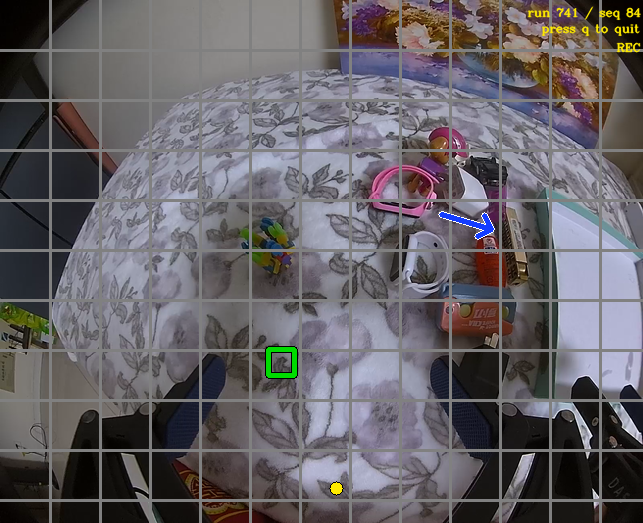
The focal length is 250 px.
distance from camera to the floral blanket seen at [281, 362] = 197 millimetres
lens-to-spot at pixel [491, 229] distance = 193 millimetres
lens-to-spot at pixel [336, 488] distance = 149 millimetres
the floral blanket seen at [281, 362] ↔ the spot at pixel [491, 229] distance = 227 millimetres
